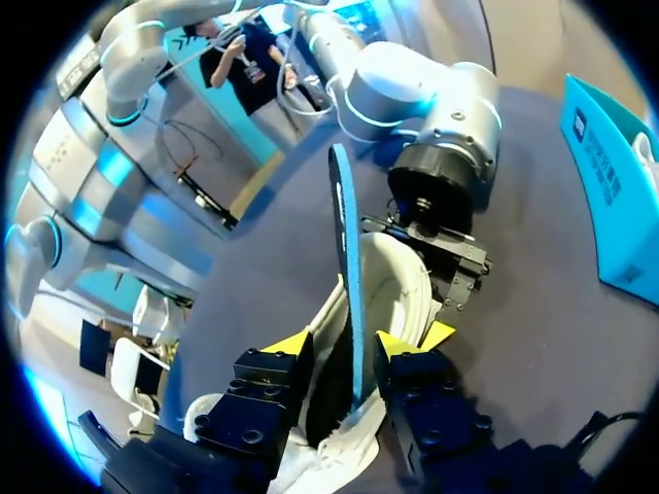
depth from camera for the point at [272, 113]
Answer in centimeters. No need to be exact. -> 101cm
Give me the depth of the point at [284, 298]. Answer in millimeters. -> 290mm
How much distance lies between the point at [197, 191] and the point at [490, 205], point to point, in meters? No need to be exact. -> 1.32m
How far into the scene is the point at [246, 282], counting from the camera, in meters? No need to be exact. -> 0.34m
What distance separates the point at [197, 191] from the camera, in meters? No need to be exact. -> 1.00m
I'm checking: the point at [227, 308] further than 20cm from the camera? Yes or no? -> Yes
